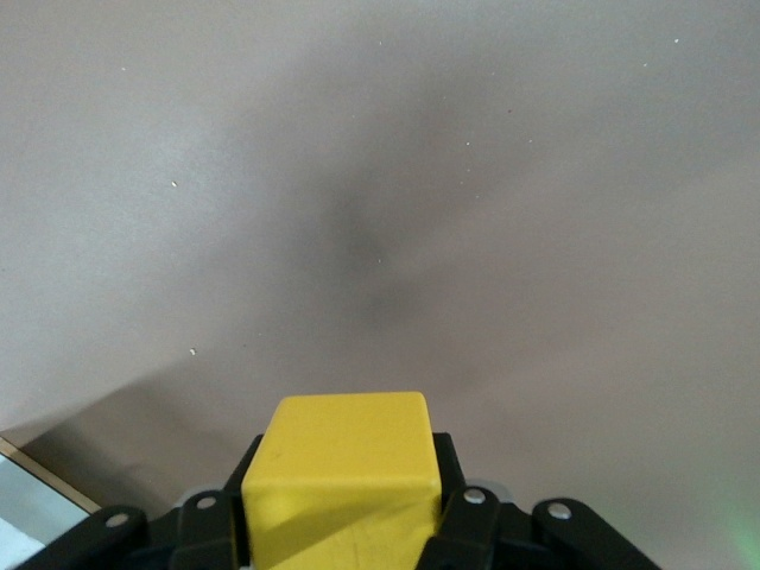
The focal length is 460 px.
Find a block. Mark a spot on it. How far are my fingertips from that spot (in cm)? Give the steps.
Where the fingertips would meet: at (352, 454), depth ≈ 16.4 cm
Block: at (343, 474), depth ≈ 12.2 cm
Forward = object depth - fingertip depth = 12.2 - 16.4 = -4.2 cm
Right of the fingertips ≈ 0.0 cm
Down from the fingertips ≈ -1.0 cm
Total distance = sqrt(forward^2 + right^2 + down^2) = sqrt((-4.2)^2 + 0.0^2 + (-1.0)^2) = 4.3 cm
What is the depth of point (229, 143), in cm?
30.0
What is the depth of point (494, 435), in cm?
40.6
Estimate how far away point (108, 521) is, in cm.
10.3
